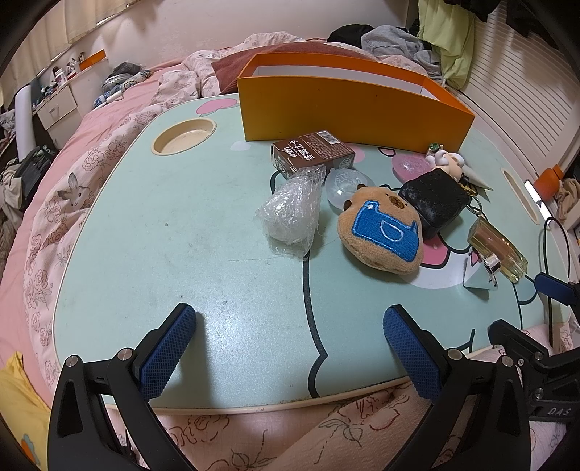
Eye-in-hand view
* **the surface at <464, 346> / the surface at <353, 146> distance:** 193 mm
* **the surface at <420, 205> observed depth:** 125 mm
* **depth of the surface at <353, 146>:** 195 mm
* **the surface at <464, 346> depth from viewpoint:** 97 mm
